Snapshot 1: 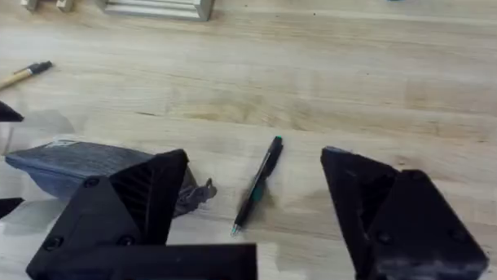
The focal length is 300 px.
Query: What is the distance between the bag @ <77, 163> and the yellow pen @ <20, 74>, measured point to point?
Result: The distance of the bag @ <77, 163> from the yellow pen @ <20, 74> is about 0.243 meters.
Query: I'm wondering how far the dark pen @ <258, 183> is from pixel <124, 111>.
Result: Measured in 3D, the distance from pixel <124, 111> to the dark pen @ <258, 183> is 0.232 meters.
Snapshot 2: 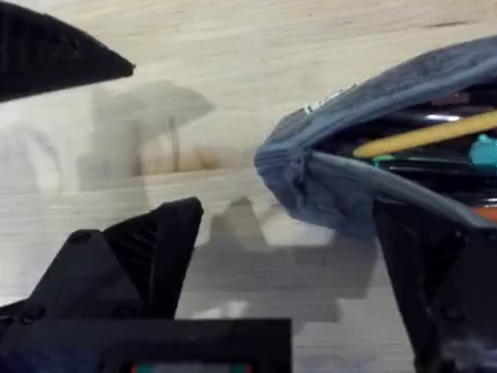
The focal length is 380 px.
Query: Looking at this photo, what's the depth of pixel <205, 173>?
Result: Pixel <205, 173> has a depth from the camera of 0.299 meters.
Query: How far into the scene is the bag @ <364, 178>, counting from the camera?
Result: The z-distance from the camera to the bag @ <364, 178> is 0.198 meters.
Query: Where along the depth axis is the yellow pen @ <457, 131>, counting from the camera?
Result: The depth of the yellow pen @ <457, 131> is 0.211 meters.
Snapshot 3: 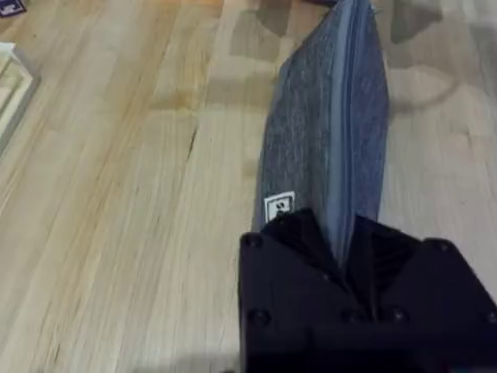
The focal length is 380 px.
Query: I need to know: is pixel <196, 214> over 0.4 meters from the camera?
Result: nope
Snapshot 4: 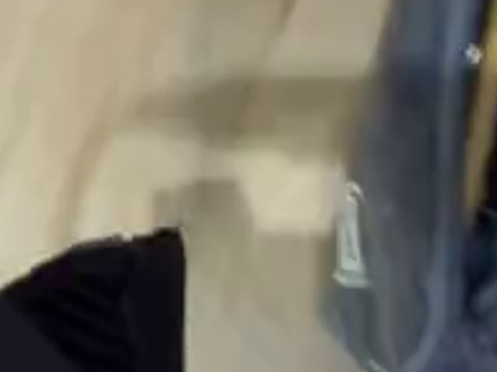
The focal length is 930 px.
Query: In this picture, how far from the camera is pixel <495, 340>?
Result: In camera coordinates, pixel <495, 340> has a depth of 0.298 meters.
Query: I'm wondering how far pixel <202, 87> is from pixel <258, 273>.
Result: In the real scene, pixel <258, 273> and pixel <202, 87> are separated by 0.082 meters, point to point.
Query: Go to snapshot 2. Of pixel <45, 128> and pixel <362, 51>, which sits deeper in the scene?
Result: Looking at pixel <45, 128> and pixel <362, 51>, the one further back is pixel <45, 128>.
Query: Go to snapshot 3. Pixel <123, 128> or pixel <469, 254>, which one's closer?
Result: Comparing how far pixel <469, 254> and pixel <123, 128> are from the camera, the nearer is pixel <469, 254>.
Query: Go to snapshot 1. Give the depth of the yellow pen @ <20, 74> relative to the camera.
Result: The yellow pen @ <20, 74> is at a depth of 0.479 meters.
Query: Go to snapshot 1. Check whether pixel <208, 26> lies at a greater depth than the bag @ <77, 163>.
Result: yep
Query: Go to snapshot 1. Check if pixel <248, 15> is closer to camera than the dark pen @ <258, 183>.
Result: nope
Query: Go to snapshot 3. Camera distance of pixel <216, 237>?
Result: Pixel <216, 237> sits 0.263 meters from the camera.
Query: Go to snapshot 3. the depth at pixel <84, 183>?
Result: The image puts pixel <84, 183> at a depth of 0.292 meters.
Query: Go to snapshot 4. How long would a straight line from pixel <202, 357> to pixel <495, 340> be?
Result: distance from pixel <202, 357> to pixel <495, 340> is roughly 0.136 meters
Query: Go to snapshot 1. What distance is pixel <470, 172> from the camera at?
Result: The scene depth at pixel <470, 172> is 0.370 meters.
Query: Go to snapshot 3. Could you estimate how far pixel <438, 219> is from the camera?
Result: Looking through the camera, pixel <438, 219> is about 0.260 meters away.
